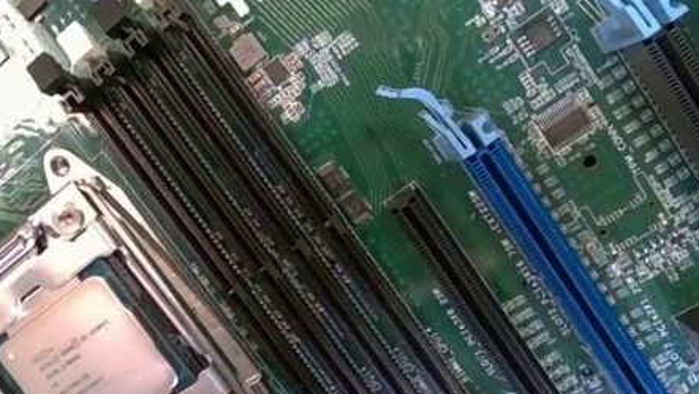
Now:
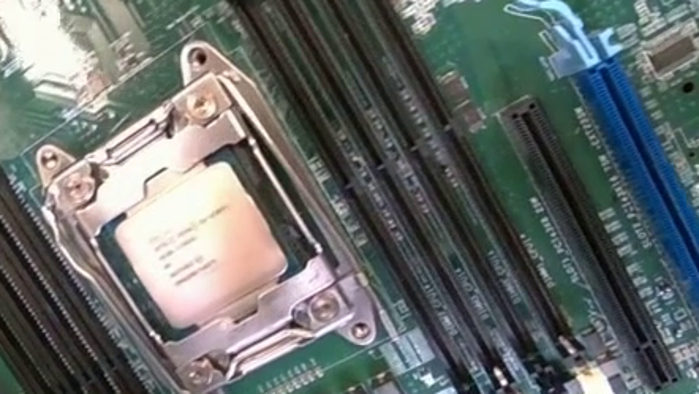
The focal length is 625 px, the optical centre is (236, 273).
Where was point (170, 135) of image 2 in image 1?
[41, 249]
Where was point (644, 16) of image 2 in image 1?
[531, 88]
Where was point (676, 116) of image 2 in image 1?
[580, 193]
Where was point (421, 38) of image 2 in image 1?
[291, 129]
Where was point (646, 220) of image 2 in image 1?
[560, 306]
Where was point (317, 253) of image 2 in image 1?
[208, 364]
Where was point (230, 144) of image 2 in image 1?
[102, 256]
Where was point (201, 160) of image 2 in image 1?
[75, 275]
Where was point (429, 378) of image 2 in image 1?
out of view
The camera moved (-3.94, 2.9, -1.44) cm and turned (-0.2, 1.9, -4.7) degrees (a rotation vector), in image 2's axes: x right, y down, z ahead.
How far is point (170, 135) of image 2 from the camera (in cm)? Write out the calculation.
In image 1: (41, 249)
Lens distortion: small
With the camera's turn undone = (41, 249) rotated by (0.2, -1.9, 4.7) degrees = (21, 230)
Parallax in x = 21 − 170 = -149 px
Pixels from centre = 21 − 236 = -215 px
Depth = (focal length × move right − pixels from centre × move ahead) ÷ parallax = (625 × (-3.94) − (-215) × (-1.44)) ÷ (-149) = (-2462.5 − 309.6) ÷ (-149) = -2772.1 ÷ (-149) = 18.6 cm
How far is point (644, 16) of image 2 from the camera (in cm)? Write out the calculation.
In image 1: (531, 88)
Lens distortion: small
With the camera's turn undone = (531, 88) rotated by (0.2, -1.9, 4.7) degrees = (520, 112)
Parallax in x = 520 − 644 = -124 px
Pixels from centre = 520 − 236 = 284 px
Depth = (focal length × move right − pixels from centre × move ahead) ÷ parallax = (625 × (-3.94) − 284 × (-1.44)) ÷ (-124) = (-2462.5 − (-408.96)) ÷ (-124) = -2053.54 ÷ (-124) = 16.6 cm
